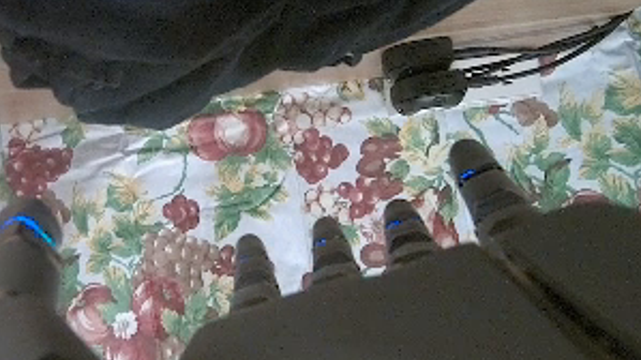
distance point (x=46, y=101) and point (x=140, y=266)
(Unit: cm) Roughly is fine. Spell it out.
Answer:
twenty-two centimetres
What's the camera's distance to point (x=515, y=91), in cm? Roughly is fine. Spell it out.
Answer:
sixty-two centimetres
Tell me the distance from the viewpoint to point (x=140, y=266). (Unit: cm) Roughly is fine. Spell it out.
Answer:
fifty-five centimetres
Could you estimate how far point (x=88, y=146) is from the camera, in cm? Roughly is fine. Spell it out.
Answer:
fifty-four centimetres
